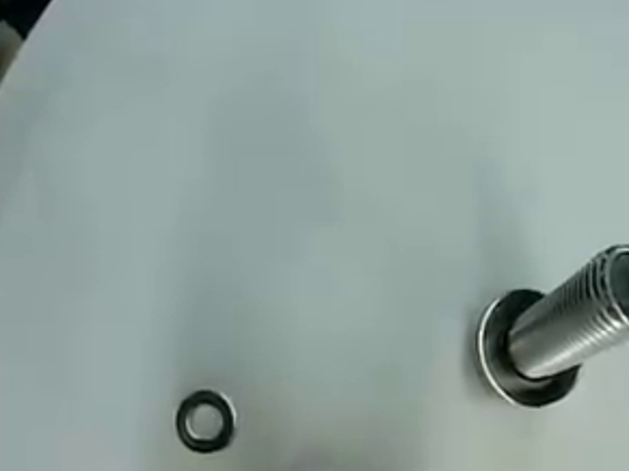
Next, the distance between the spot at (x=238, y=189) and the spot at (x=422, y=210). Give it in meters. 0.063 m.
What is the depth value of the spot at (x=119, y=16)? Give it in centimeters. 21.9 cm.
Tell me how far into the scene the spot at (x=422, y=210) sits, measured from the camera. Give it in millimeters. 153 mm.
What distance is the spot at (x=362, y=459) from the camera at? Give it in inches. 4.6 in.
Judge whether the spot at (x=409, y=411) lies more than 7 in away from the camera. No.
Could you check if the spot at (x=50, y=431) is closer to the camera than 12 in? Yes.
